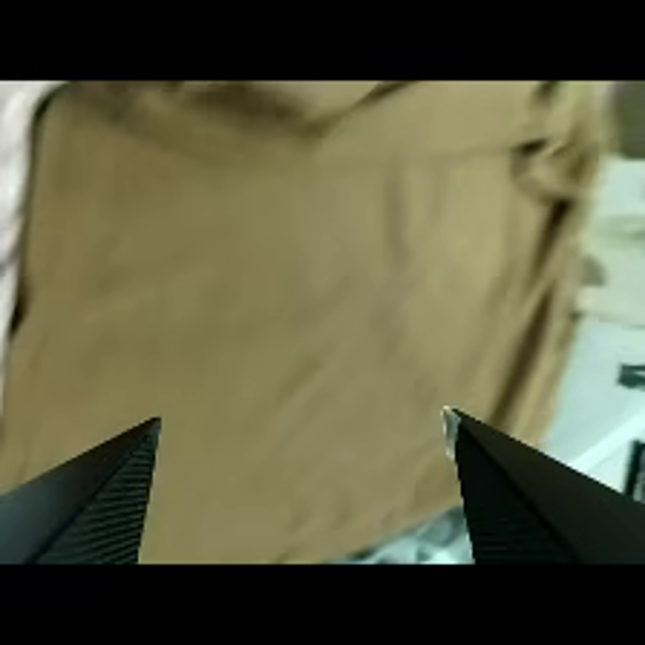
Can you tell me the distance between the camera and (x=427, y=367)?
510mm

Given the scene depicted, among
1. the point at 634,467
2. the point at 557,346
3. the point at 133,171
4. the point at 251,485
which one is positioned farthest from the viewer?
the point at 634,467

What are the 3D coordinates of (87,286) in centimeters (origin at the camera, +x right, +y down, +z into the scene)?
(-8.6, -1.9, 28.0)

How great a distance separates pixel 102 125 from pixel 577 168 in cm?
47.1

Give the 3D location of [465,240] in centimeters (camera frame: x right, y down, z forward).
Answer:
(11.8, -6.7, 49.7)

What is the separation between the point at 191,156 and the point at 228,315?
8.2cm

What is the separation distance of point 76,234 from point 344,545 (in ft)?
1.030

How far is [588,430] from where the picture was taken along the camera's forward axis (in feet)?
2.965

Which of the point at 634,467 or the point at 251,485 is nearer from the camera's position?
the point at 251,485

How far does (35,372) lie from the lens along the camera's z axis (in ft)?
0.900

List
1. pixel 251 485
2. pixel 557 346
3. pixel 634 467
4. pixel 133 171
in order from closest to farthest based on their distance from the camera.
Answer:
pixel 133 171, pixel 251 485, pixel 557 346, pixel 634 467

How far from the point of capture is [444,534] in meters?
0.620

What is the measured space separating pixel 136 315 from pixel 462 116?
0.260m

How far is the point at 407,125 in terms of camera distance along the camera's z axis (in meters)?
0.404

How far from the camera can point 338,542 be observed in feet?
1.583

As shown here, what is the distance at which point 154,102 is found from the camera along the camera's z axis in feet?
0.908

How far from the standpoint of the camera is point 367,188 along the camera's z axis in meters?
0.395

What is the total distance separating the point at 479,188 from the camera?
19.23 inches

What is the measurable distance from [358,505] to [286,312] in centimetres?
18.3

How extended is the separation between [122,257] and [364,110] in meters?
0.163

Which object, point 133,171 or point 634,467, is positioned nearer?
point 133,171

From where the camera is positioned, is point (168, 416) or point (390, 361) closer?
point (168, 416)

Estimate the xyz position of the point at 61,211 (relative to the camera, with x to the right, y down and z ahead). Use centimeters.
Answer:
(-9.1, -4.6, 26.2)
